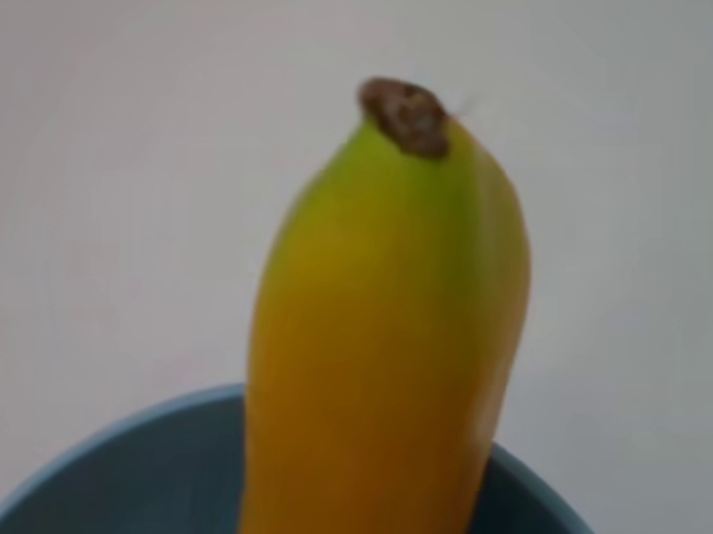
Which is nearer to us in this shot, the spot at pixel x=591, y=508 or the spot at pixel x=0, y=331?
the spot at pixel x=591, y=508
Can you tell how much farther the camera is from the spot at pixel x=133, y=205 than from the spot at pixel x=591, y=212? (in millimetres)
72mm
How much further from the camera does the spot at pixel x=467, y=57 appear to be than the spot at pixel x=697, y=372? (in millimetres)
115mm
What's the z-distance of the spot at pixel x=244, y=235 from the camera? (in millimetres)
388mm
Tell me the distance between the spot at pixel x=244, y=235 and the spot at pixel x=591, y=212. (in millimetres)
132mm
